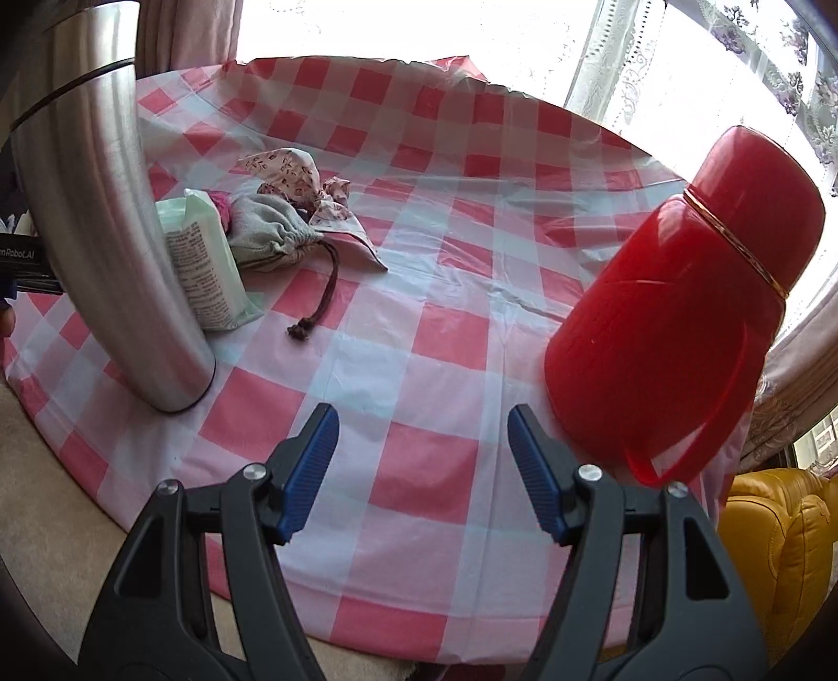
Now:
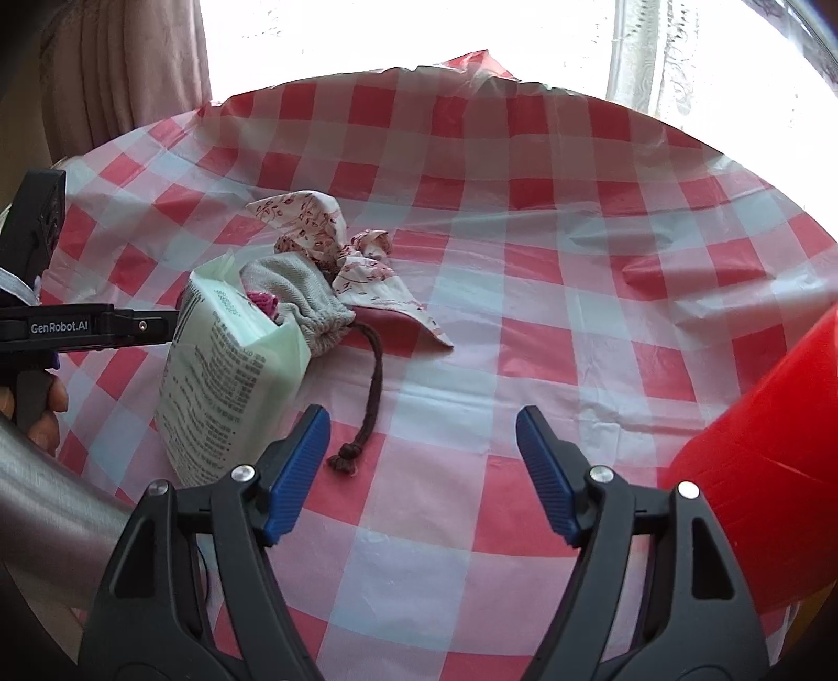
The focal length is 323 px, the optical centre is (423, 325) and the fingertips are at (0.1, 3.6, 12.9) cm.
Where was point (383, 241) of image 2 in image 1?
[346, 188]
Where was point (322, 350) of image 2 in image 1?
[297, 256]
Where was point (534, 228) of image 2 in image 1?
[479, 190]
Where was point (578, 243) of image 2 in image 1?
[511, 204]
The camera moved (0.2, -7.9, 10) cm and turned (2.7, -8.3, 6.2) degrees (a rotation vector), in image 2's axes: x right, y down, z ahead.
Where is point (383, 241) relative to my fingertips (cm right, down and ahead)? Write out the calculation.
In image 1: (346, 188)
Lens distortion: too large to triangulate
Estimated depth ≈ 26.7 cm
Right of the camera ≈ -3.4 cm
Down from the camera ≈ -7.2 cm
From the fingertips = (right, down, depth) − fingertips = (-3.4, -7.2, 26.7) − (0.1, 3.6, 12.9) = (-3.5, -10.8, 13.8) cm
Is that point where the fingertips would close? no
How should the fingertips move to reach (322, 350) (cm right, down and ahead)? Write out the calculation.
In image 1: (297, 256)
Lens distortion: too large to triangulate
Estimated depth ≈ 19.7 cm
Right of the camera ≈ -6.4 cm
Down from the camera ≈ 1.6 cm
From the fingertips = (right, down, depth) − fingertips = (-6.4, 1.6, 19.7) − (0.1, 3.6, 12.9) = (-6.5, -2.0, 6.8) cm
Is that point where the fingertips would close? no
